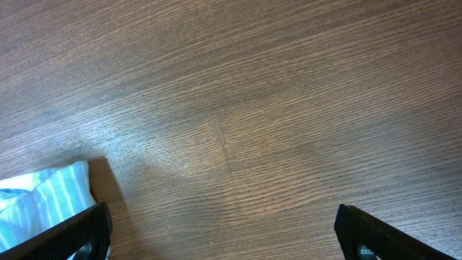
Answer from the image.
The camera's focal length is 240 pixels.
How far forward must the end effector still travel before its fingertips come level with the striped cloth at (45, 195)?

121 millimeters

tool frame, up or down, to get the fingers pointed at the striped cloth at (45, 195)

down

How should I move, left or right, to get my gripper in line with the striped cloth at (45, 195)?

left

